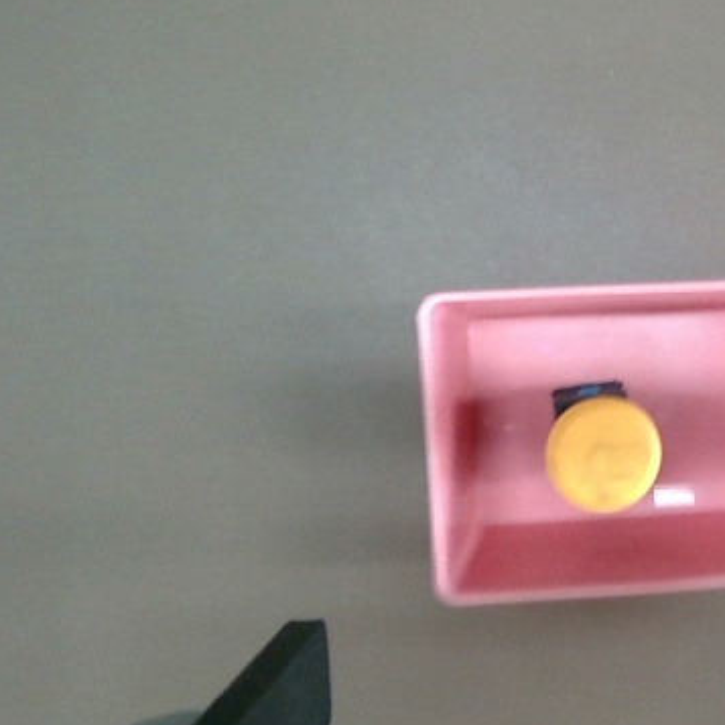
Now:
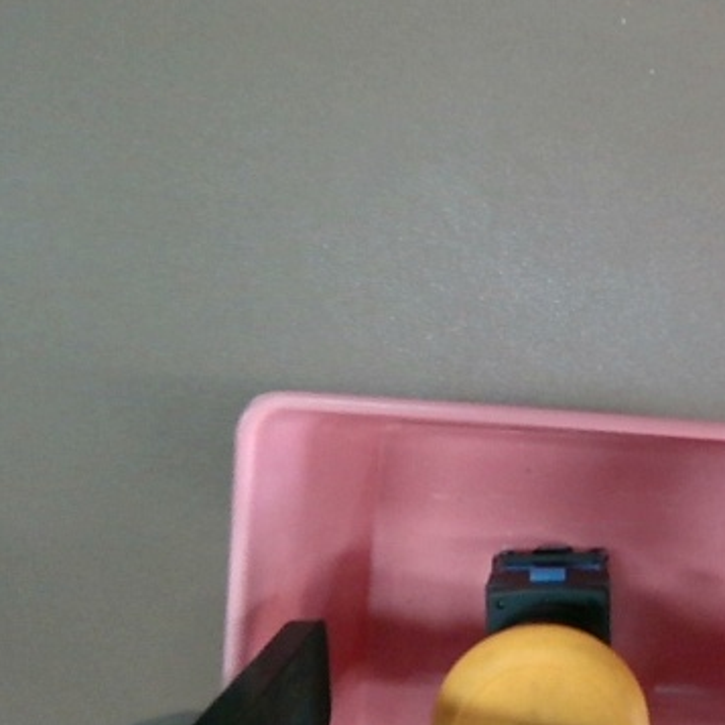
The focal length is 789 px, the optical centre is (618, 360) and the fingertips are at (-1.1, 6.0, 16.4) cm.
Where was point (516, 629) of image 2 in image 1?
[582, 402]
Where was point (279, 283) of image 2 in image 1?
[387, 238]
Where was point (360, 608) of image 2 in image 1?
[471, 435]
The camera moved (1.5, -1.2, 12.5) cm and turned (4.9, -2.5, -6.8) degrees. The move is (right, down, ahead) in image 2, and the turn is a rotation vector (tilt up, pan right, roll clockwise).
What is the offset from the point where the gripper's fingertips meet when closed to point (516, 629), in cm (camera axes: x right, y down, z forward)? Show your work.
In image 1: (582, 402)
Lens distortion: small
Corrected for the turn = (582, 402) rotated by (-4.9, 2.5, 6.8) degrees = (607, 467)
Parallax in y = 467 - 629 = -162 px
Pixels from centre = 467 - 360 = 107 px
Depth = (focal length * move down - pixels from centre * move ahead) / parallax = (789 * (-1.2) - 107 * 12.5) / (-162) = (-946.8 - 1337.5) / (-162) = -2284.3 / (-162) = 14.1 cm
Right of the camera = (x - centre x) * depth / focal length = (516 - 618) * 14.1 / 789 = -1.8 cm
Down from the camera = (y - centre y) * depth / focal length = (629 - 360) * 14.1 / 789 = 4.8 cm
From the fingertips = (right, down, depth) - fingertips = (-1.8, 4.8, 14.1) - (-1.1, 6.0, 16.4) = (-0.7, -1.2, -2.3) cm
Between the fingers? maybe
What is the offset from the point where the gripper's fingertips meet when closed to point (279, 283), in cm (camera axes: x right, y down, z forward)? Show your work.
In image 1: (387, 238)
Lens distortion: small
Corrected for the turn = (387, 238) rotated by (-4.9, 2.5, 6.8) degrees = (438, 283)
Parallax in x = 438 - 279 = 159 px
Pixels from centre = 438 - 618 = -180 px
Depth = (focal length * move right - pixels from centre * move ahead) / parallax = (789 * 1.5 - (-180) * 12.5) / 159 = (1183.5 - (-2250)) / 159 = 3433.5 / 159 = 21.6 cm
Right of the camera = (x - centre x) * depth / focal length = (279 - 618) * 21.6 / 789 = -9.3 cm
Down from the camera = (y - centre y) * depth / focal length = (283 - 360) * 21.6 / 789 = -2.1 cm
From the fingertips = (right, down, depth) - fingertips = (-9.3, -2.1, 21.6) - (-1.1, 6.0, 16.4) = (-8.2, -8.1, 5.2) cm
Between the fingers? no
